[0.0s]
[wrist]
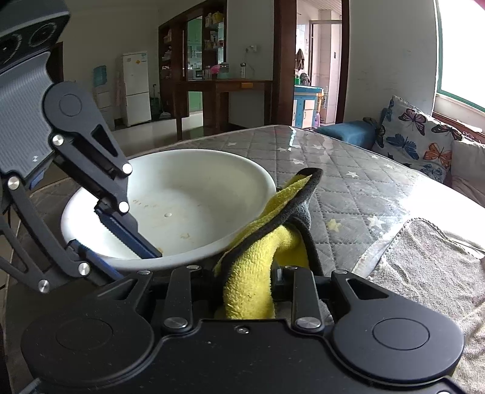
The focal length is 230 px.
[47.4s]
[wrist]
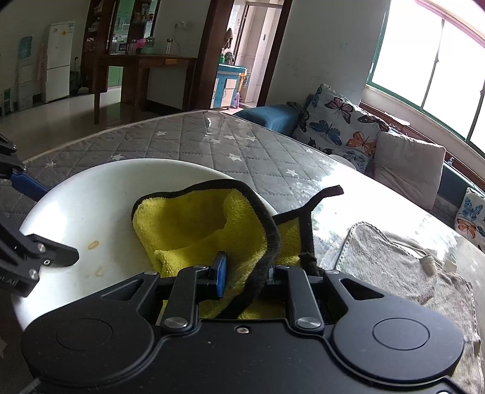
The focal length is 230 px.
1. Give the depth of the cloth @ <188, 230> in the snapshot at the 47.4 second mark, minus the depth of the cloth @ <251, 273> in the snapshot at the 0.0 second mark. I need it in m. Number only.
0.09
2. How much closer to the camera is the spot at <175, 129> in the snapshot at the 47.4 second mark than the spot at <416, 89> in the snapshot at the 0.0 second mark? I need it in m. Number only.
0.75
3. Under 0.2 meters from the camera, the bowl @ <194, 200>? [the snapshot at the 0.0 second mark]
no
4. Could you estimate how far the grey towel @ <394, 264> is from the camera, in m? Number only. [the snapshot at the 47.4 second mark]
0.24
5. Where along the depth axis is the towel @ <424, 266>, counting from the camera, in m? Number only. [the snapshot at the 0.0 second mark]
0.18
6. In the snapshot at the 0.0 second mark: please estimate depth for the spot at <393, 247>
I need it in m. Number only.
0.20
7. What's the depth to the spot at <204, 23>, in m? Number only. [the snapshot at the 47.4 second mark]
1.75
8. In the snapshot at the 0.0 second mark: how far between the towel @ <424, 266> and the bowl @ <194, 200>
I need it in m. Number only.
0.28
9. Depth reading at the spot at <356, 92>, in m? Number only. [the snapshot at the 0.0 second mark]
1.60
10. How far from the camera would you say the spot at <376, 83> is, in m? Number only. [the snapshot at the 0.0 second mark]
1.42
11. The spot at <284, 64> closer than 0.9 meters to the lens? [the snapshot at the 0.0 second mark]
no
